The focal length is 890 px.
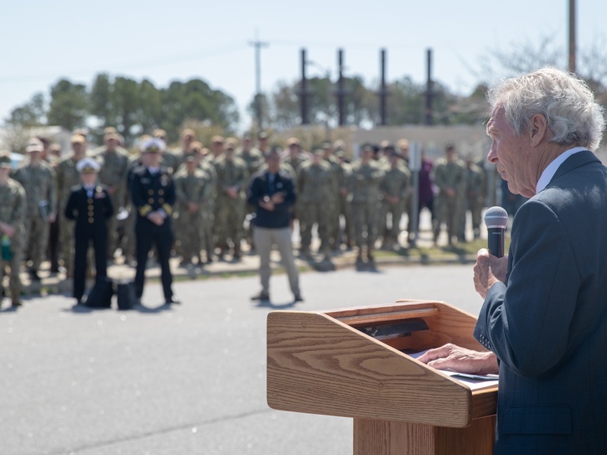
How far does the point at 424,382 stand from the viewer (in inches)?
94.9

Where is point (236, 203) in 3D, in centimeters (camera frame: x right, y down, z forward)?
(-125, -46, 1674)

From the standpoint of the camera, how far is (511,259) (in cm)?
239

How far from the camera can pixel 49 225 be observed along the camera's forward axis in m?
13.9

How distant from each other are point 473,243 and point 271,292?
835 centimetres

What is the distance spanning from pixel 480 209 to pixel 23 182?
11720 millimetres

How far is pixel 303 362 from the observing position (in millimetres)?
2664

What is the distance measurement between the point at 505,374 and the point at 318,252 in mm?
15889

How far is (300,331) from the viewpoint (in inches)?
104

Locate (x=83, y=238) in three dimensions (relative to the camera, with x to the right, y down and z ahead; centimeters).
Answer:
(-292, 14, 1186)

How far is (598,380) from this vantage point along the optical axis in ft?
7.71

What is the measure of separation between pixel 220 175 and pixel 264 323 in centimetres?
728

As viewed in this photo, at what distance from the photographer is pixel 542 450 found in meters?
2.37

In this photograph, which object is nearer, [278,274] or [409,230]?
[278,274]

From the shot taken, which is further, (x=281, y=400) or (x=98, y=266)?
(x=98, y=266)

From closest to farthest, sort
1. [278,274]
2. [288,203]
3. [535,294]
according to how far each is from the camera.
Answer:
1. [535,294]
2. [288,203]
3. [278,274]

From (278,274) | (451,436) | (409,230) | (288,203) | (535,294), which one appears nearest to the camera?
(535,294)

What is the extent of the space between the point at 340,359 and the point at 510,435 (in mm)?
513

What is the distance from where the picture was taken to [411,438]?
2.65 m

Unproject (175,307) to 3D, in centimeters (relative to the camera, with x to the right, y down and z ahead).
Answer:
(-162, 102, 1132)

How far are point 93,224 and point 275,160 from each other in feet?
8.55

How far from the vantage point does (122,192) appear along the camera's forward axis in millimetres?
15435

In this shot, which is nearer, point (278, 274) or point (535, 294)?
point (535, 294)
